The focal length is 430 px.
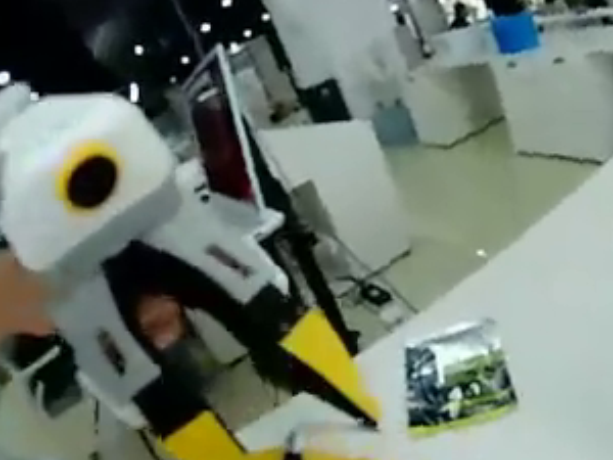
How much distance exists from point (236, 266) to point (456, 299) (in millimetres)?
464

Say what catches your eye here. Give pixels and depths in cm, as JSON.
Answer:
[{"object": "green-printed packet", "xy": [458, 377], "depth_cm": 43.4}]

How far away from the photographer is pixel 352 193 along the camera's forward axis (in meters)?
2.059

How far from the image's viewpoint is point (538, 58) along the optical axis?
2.241 meters

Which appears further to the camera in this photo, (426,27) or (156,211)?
(426,27)

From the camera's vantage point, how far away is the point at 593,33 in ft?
7.922

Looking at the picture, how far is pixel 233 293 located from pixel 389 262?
7.006 ft

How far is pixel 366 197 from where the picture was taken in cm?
209.7

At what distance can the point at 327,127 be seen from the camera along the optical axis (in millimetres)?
2135

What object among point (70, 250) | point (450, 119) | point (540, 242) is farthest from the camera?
point (450, 119)

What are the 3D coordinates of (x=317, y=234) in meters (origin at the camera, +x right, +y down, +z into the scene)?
(0.058, 0.020, 2.203)

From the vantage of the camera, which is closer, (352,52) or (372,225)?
(372,225)

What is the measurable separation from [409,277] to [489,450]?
1776 mm

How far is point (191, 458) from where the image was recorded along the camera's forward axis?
135 mm

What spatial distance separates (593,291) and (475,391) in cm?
21.1

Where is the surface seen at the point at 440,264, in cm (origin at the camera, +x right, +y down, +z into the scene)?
(66.9, 16.7, 206.4)

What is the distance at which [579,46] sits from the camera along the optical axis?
2158 millimetres

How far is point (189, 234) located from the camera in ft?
0.596
